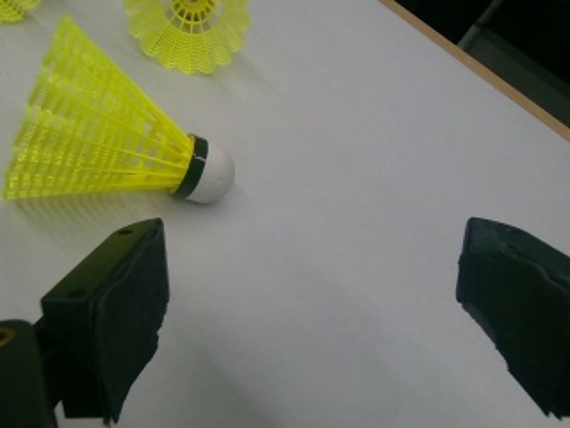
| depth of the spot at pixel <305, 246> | 17.9 centimetres. |
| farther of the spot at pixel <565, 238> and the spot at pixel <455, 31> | The spot at pixel <455, 31>. |
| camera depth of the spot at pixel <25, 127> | 11.1 centimetres. |
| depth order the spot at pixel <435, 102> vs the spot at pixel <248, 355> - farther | The spot at pixel <435, 102>. |
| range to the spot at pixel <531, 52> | 145.8 centimetres. |
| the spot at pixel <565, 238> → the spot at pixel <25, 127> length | 31.7 centimetres. |
